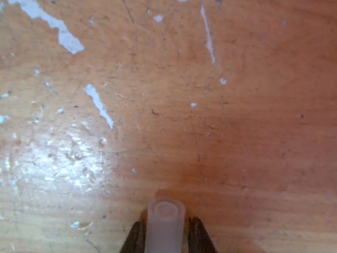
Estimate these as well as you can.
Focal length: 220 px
the loose cap at pixel (163, 250) gripper-relative location ... left: 1 mm, down: 6 mm, back: 4 mm
